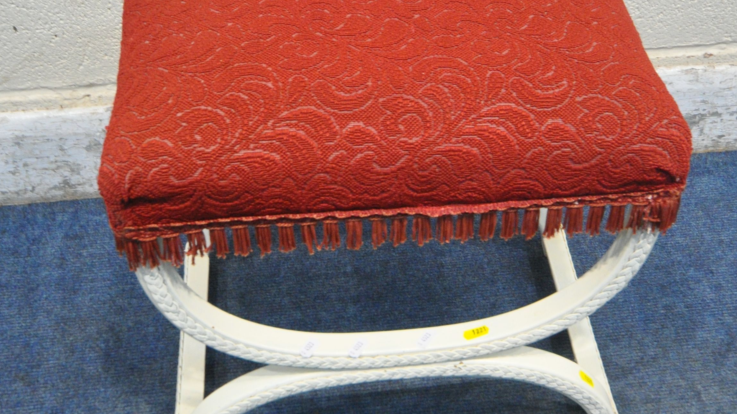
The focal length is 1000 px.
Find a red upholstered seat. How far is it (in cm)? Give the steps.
Position in the image: (385, 95)
Endpoints: (116, 99), (666, 91)
Apparent size = √((666 − 116)² + (99 − 91)²) = 550 px
True size ≈ 45.9 cm
Distance = focal length × true size / apparent size = 1000 × 45.9 / 550 = 83.5 cm
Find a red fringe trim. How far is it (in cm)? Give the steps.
Position in the image: (400, 230)
Endpoints: (119, 247), (677, 210)
Apparent size = √((677 − 119)² + (247 − 210)²) = 559 px
True size ≈ 48.1 cm
Distance = focal length × true size / apparent size = 1000 × 48.1 / 559 = 86.0 cm
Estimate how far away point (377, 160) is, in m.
0.805
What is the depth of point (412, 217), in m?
0.848
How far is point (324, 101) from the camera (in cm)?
81.2
